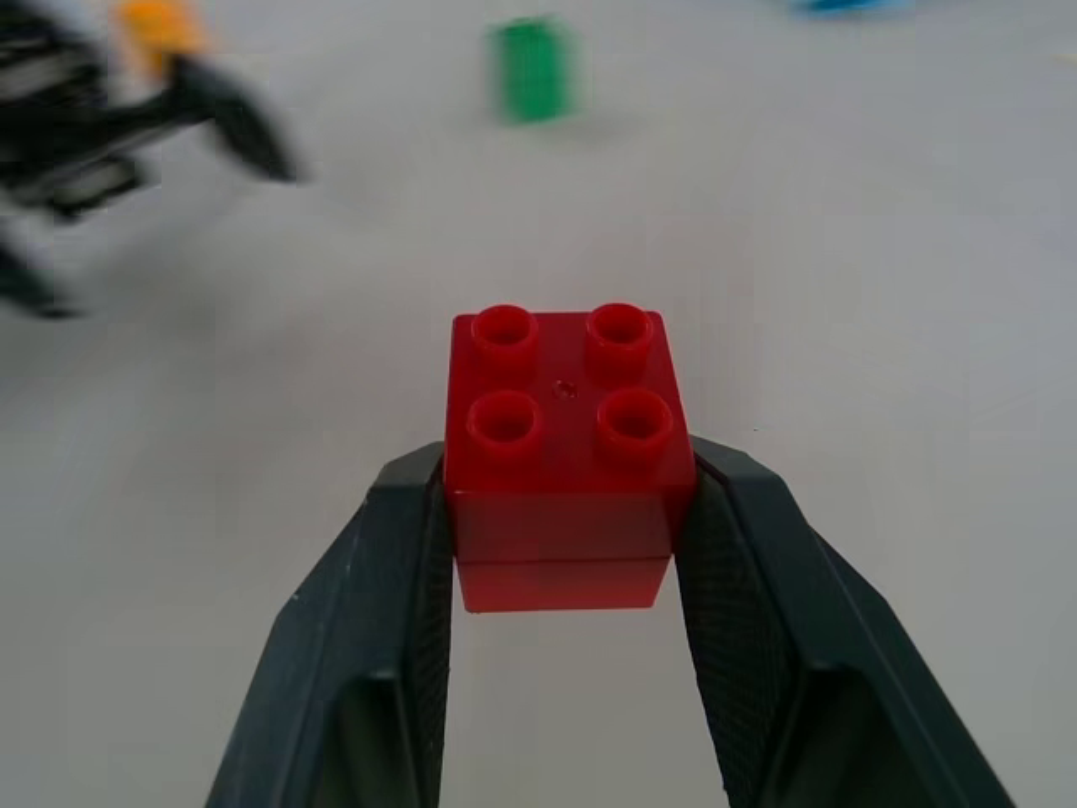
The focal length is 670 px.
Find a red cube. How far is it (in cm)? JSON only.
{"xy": [569, 455], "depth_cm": 8.3}
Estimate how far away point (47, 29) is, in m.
0.206
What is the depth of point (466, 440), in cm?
8.4
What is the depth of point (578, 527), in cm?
8.5
